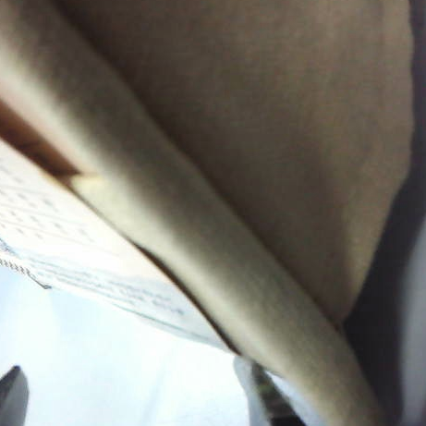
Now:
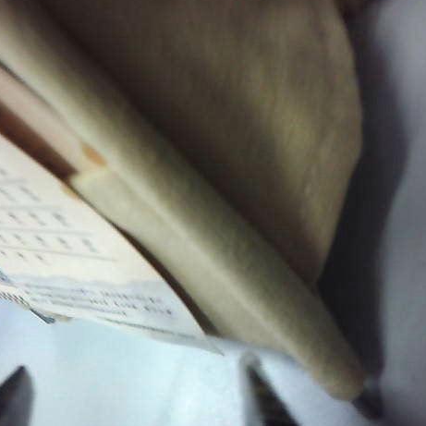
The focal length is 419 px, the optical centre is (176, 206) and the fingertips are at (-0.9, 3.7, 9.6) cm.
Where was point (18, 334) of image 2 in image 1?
[18, 304]
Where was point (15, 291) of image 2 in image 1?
[21, 263]
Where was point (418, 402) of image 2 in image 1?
out of view
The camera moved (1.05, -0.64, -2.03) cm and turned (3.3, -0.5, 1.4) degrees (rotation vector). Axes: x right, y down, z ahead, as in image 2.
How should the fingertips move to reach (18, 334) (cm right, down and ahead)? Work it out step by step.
Same point in image 1: (18, 304)
Lens distortion: small
With the camera's turn undone = (18, 304) rotated by (-3.3, 0.5, -1.4) degrees = (23, 333)
Parallax in x = 23 − 18 = 5 px, too small to triangulate
Depth by eye ≈ 28.0 cm
Right of the camera = (x − centre x) × depth / focal length = (18 − 176) × 28.0 / 419 = -10.6 cm
Down from the camera = (y − centre y) × depth / focal length = (334 − 206) × 28.0 / 419 = 8.6 cm
Offset = (right, down, depth) − fingertips = (-10.6, 8.6, 28.0) − (-0.9, 3.7, 9.6) = (-9.7, 4.9, 18.4) cm
Would closing now pinch that exact spot? no
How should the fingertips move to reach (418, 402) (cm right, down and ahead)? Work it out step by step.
Same point in image 1: out of view, so can't triangulate
Depth by eye ≈ 9.3 cm
Right of the camera = (x − centre x) × depth / focal length = (418 − 176) × 9.3 / 419 = 5.4 cm
Down from the camera = (y − centre y) × depth / focal length = (402 − 206) × 9.3 / 419 = 4.4 cm
Offset = (right, down, depth) − fingertips = (5.4, 4.4, 9.3) − (-0.9, 3.7, 9.6) = (6.3, 0.7, -0.3) cm
Would closing now pinch that exact spot? no
